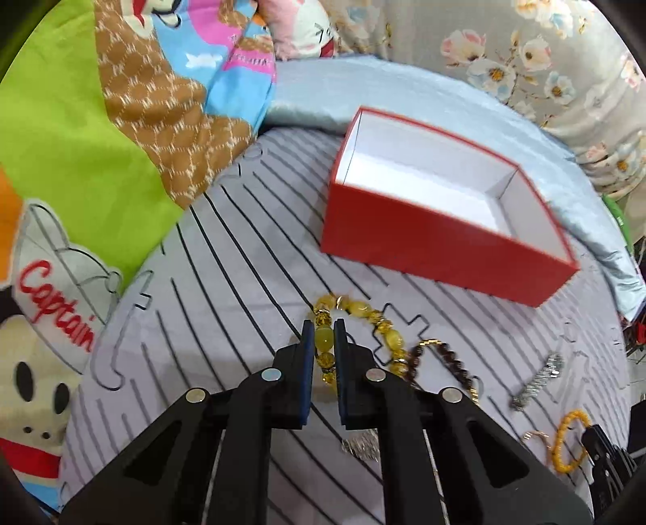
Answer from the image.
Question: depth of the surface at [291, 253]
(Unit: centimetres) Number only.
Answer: 18.5

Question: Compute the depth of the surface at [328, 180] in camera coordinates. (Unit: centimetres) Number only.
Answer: 24.7

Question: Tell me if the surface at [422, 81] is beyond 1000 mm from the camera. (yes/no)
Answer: no

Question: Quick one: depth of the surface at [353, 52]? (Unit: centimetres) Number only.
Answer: 75.9

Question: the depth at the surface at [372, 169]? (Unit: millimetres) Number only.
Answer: 274

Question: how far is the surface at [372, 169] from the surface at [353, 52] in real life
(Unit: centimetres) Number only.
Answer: 91.1

